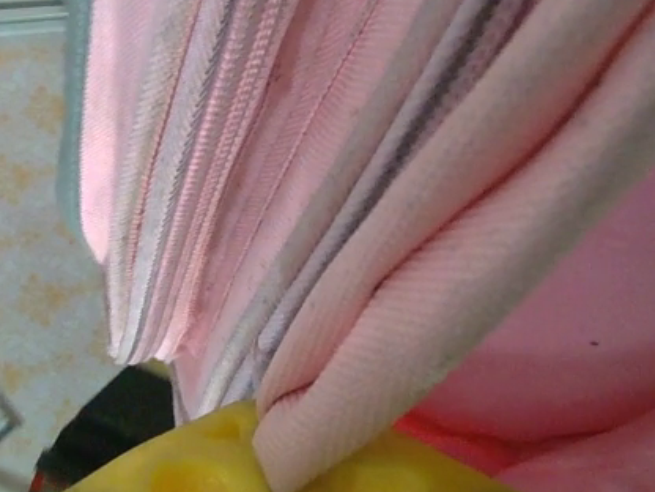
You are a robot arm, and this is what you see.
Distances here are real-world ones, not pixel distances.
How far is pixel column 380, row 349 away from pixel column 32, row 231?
roughly 704 millimeters
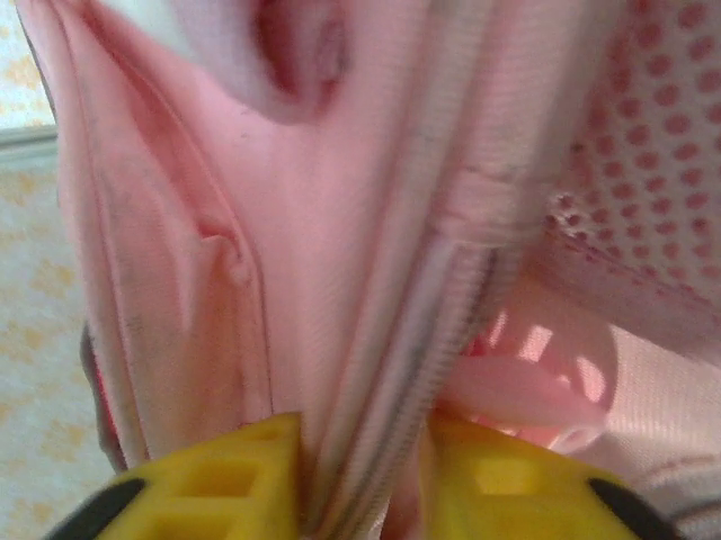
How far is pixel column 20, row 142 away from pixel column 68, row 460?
roughly 444 millimeters
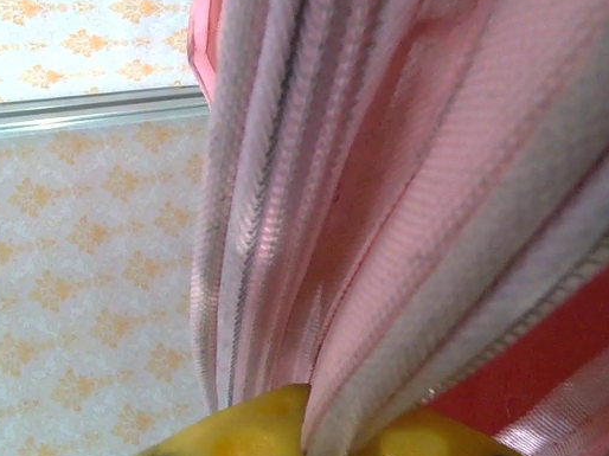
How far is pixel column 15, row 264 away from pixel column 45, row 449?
roughly 256 millimeters
